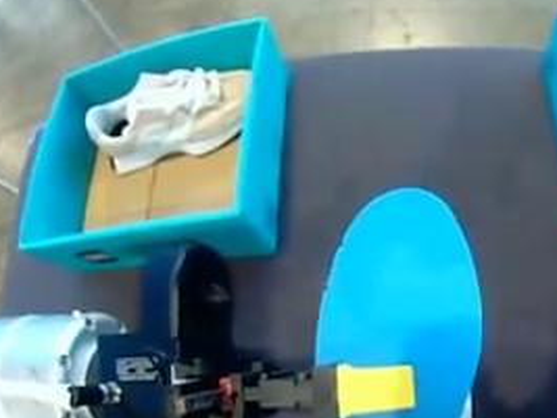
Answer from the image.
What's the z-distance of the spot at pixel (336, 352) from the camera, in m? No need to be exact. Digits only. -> 0.22
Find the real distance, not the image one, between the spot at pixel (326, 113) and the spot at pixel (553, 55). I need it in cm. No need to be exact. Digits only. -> 35
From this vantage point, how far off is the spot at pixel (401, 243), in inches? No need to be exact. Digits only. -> 9
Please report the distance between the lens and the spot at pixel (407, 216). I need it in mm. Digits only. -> 238
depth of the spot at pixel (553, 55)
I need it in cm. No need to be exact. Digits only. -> 53
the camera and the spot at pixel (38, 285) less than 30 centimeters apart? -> Nope.
